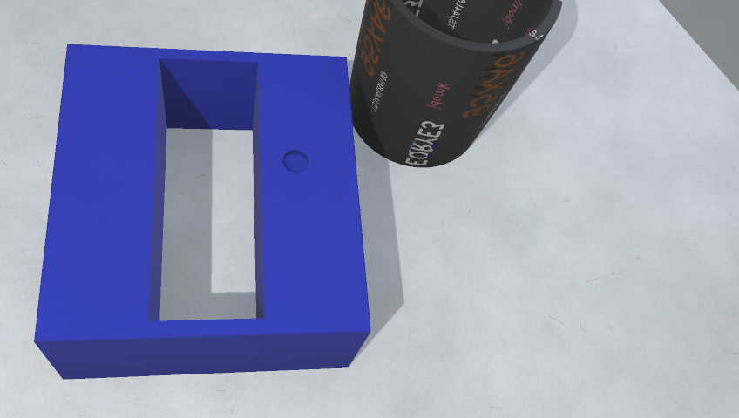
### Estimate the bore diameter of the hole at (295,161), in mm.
10

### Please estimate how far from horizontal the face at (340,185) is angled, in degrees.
0

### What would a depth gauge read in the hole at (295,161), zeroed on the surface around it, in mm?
3

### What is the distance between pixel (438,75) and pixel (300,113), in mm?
57

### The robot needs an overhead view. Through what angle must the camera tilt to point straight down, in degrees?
28

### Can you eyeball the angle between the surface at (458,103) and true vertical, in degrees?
2

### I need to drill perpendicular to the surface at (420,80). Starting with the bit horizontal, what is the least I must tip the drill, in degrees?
2

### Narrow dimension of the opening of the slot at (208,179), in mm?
39

